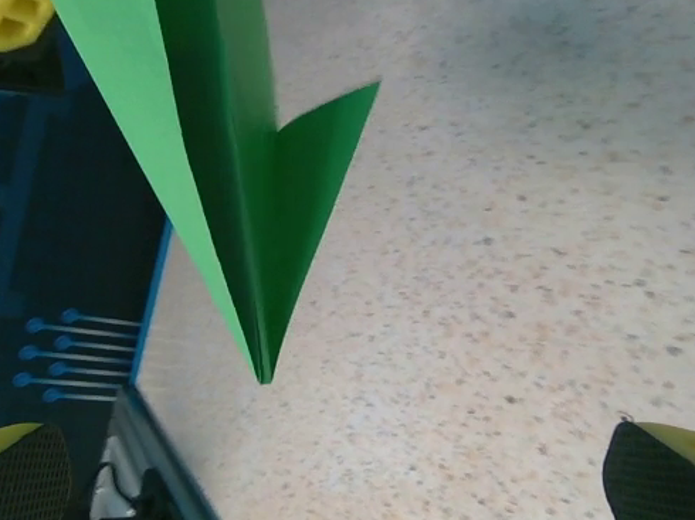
Prompt: Identify the one closer to the camera: the point at (185, 371) or the point at (336, 309).
Response: Closer: the point at (336, 309)

Prompt: How far apart are the point at (389, 180) and the point at (149, 481) in real space, point to point?
Response: I get 17.4 inches.

Prompt: Find the depth of the point at (149, 481).
Response: About 23.1 inches.

Prompt: At what distance from the camera does the point at (559, 132) appear?
Response: Estimated at 9.7 inches.

Prompt: Please estimate how far the point at (559, 132) lies from the point at (117, 425).
Response: It's about 27.8 inches.

Prompt: I want to know how far the point at (280, 332) is from the point at (336, 309).
Response: My estimate is 8.4 inches.

